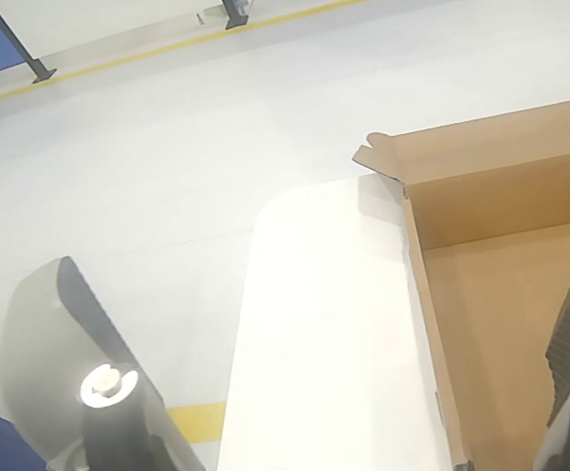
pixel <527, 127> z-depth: 0.457m
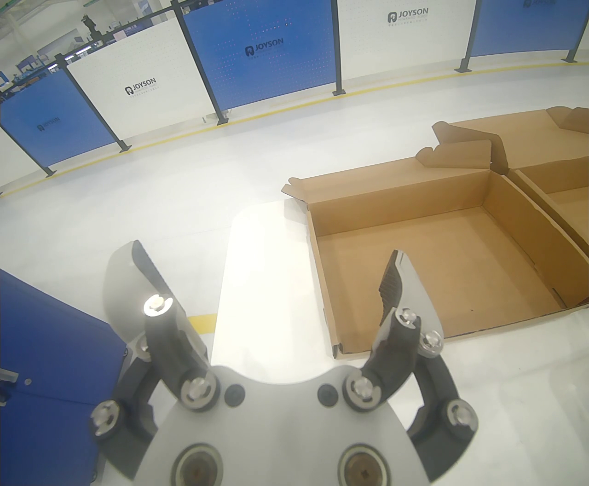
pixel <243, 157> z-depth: 2.154m
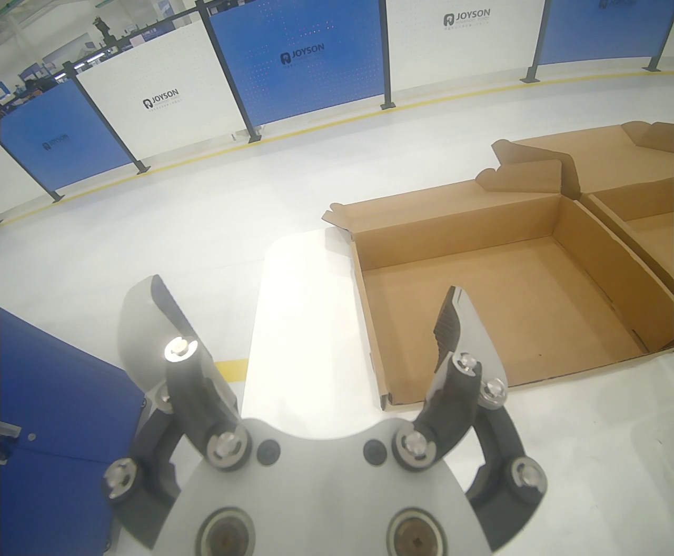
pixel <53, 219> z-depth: 2.798m
